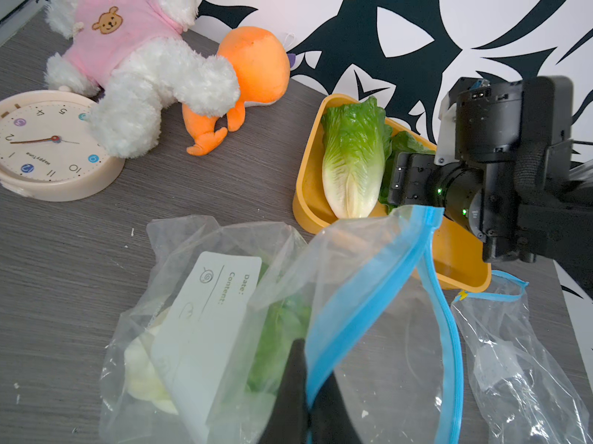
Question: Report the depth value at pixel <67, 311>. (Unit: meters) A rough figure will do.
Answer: 0.27 meters.

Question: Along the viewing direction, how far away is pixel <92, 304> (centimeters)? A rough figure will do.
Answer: 28 centimeters.

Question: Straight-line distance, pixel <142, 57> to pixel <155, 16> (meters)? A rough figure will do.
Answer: 0.07 meters.

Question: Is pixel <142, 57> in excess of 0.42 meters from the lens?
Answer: No.

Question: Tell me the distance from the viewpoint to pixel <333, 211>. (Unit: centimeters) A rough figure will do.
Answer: 38 centimeters.

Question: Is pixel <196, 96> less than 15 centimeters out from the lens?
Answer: No.

